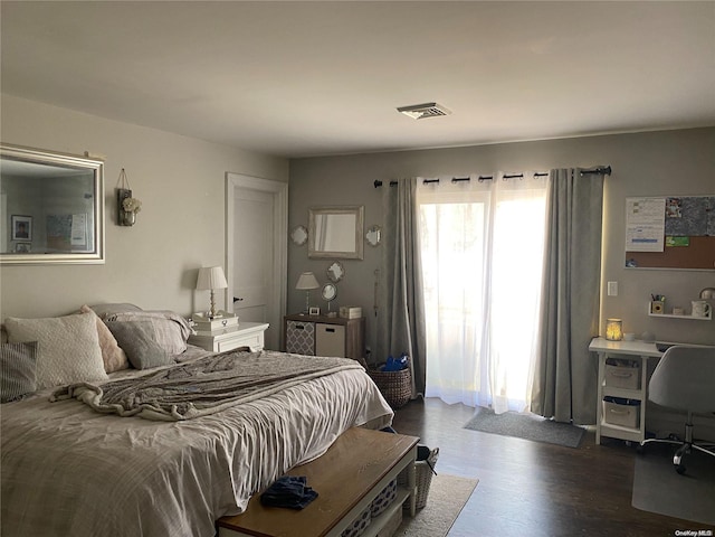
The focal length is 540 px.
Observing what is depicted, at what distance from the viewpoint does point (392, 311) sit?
5.38 m

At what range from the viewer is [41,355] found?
3.04 m

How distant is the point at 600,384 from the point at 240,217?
3621 millimetres

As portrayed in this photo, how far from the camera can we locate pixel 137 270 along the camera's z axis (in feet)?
14.0

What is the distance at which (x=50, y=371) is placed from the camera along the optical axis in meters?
3.01

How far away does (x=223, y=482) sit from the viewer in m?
2.23

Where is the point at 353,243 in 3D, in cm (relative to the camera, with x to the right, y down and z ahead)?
(-4, -26, 567)

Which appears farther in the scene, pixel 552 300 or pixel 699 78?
pixel 552 300

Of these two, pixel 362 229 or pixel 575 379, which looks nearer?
pixel 575 379

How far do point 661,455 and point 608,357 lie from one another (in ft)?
2.61

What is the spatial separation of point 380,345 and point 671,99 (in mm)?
3324

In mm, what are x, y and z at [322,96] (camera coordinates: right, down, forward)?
(-224, -1094, 3441)

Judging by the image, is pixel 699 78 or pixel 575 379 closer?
pixel 699 78

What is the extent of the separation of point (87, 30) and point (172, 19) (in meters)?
0.45

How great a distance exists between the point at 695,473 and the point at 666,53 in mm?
2733

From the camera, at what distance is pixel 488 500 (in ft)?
10.6

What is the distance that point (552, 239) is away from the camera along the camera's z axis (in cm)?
462

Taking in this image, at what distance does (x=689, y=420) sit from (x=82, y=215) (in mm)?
4525

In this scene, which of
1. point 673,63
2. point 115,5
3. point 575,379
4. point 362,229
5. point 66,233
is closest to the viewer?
point 115,5

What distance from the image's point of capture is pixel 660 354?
3.89 metres

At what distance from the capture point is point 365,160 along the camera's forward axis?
18.4ft

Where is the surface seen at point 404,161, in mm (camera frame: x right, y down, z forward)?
(476, -1071, 5414)

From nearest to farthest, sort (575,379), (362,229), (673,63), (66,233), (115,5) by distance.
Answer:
(115,5)
(673,63)
(66,233)
(575,379)
(362,229)
